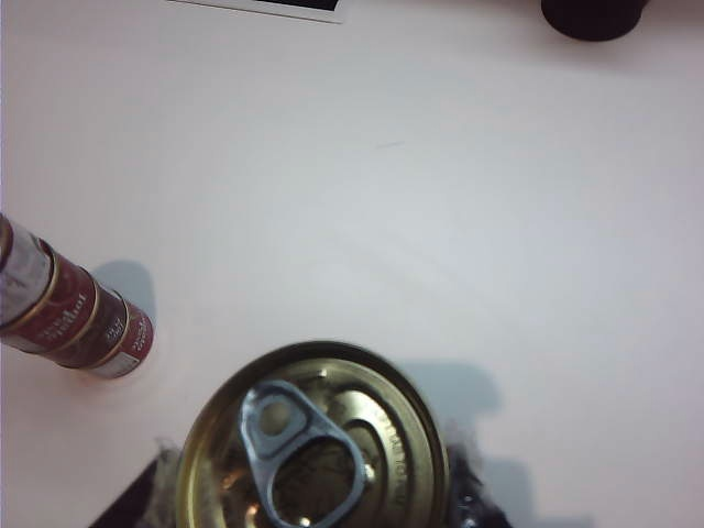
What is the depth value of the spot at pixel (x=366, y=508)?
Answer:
8.8 cm
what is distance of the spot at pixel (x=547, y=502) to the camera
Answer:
28.8 cm
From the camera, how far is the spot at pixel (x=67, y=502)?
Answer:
30.8 cm
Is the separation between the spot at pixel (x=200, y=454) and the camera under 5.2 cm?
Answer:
nope
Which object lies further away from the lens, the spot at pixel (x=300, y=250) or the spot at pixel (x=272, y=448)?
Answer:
the spot at pixel (x=300, y=250)
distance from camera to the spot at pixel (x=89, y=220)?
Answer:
39.2 cm
